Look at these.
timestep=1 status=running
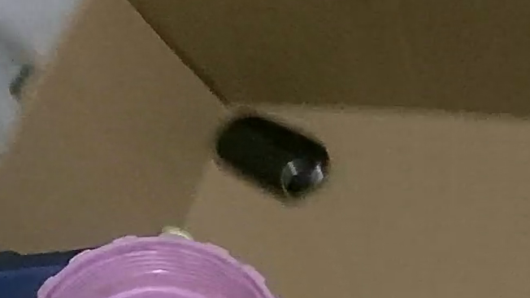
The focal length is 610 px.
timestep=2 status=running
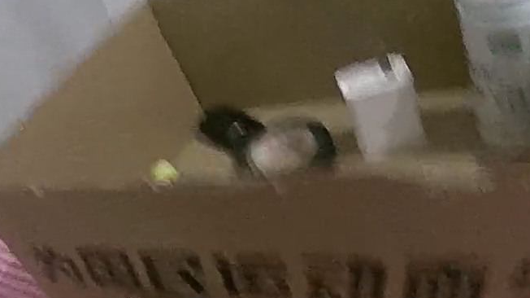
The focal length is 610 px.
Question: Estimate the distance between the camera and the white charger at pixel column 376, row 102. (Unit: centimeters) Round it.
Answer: 35 centimeters

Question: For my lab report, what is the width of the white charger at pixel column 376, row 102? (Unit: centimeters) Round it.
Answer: 4 centimeters

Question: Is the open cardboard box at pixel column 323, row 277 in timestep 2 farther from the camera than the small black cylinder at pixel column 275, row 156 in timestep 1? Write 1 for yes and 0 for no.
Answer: 0

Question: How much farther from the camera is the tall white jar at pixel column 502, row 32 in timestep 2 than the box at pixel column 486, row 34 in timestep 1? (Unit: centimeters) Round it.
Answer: 6 centimeters

